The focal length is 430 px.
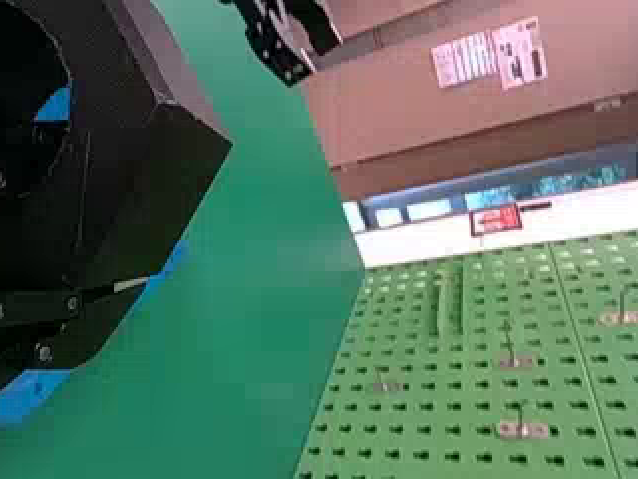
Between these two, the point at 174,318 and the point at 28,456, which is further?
the point at 174,318

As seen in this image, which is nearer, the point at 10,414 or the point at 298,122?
the point at 10,414

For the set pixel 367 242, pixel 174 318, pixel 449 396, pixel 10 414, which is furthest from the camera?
pixel 367 242

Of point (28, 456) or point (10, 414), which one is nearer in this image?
point (10, 414)

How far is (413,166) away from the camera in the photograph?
8.368 feet

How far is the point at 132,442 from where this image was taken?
0.48 meters

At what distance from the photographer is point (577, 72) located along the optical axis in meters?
2.12

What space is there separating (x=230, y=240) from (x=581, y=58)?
217.1cm

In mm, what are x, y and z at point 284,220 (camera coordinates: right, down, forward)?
(-72, -39, 889)

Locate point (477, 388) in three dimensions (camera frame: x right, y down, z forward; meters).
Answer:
(0.291, 0.274, 0.787)

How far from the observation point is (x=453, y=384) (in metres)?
0.82

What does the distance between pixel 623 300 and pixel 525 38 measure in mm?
1775

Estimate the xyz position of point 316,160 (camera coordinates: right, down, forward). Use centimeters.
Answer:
(-0.8, -20.0, 109.7)

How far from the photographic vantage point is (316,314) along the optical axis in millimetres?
945

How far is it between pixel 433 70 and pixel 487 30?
314 mm

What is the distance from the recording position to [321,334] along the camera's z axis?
3.114 feet

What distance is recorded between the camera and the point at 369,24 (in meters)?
2.31

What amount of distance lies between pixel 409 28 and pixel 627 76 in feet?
3.54

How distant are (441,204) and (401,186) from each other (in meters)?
0.75

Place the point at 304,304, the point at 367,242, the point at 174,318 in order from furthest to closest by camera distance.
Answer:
1. the point at 367,242
2. the point at 304,304
3. the point at 174,318

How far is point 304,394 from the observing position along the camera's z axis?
0.84 metres

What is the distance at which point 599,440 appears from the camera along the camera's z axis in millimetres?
630

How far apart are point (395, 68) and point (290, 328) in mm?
1948
